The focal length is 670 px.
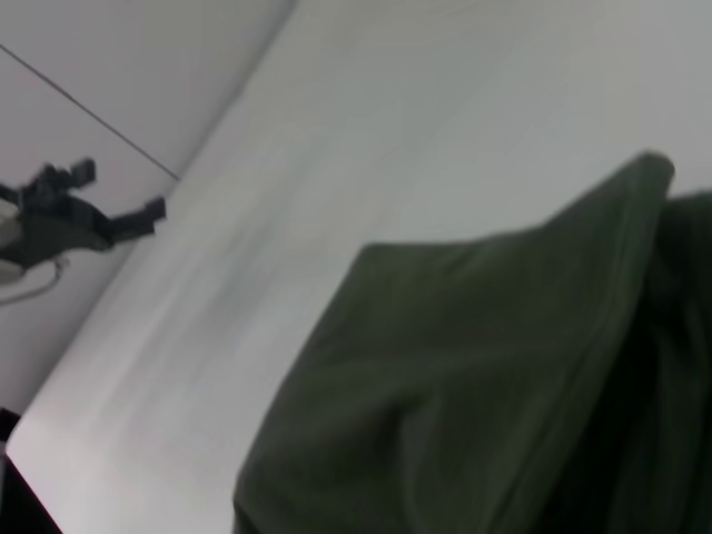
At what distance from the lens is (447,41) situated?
2.018 ft

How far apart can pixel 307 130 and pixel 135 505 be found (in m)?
0.415

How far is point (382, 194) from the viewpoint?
541 millimetres

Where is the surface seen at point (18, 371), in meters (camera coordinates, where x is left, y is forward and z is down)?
(0.467, 0.924, 0.138)

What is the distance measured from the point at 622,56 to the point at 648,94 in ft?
0.163

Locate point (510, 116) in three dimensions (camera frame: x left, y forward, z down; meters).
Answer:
(-0.103, 0.473, -0.107)

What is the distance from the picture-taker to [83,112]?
94.9 cm

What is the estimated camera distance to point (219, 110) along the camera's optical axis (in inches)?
41.78

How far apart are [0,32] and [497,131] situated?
0.729m

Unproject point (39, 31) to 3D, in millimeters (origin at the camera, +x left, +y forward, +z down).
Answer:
(431, 909, -318)

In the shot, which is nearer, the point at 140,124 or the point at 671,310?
the point at 671,310

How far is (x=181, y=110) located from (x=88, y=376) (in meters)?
0.435

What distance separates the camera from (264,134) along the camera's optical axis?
848 mm

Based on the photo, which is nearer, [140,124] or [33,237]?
[33,237]

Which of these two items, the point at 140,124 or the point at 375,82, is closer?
the point at 375,82

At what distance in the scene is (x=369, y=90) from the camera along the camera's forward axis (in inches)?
26.88

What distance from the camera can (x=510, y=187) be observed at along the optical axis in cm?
42.7

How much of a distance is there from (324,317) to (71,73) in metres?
0.663

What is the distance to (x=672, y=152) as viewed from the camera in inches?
13.63

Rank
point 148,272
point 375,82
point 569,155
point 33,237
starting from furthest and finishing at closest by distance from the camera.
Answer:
point 148,272 → point 375,82 → point 33,237 → point 569,155

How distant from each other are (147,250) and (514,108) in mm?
601

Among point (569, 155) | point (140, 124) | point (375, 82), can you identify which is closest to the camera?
point (569, 155)

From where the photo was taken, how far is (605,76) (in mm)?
424
